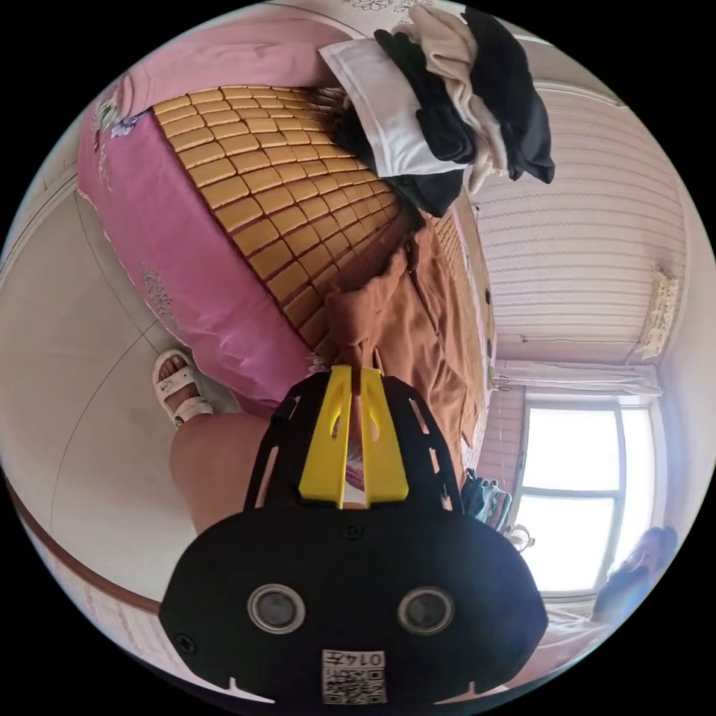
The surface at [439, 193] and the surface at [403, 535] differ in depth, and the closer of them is the surface at [403, 535].
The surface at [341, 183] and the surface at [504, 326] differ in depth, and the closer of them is the surface at [341, 183].
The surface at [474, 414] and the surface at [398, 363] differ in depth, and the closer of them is the surface at [398, 363].
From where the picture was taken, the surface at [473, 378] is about 100.8 centimetres away.
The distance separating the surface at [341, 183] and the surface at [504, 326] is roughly 275.5 centimetres.
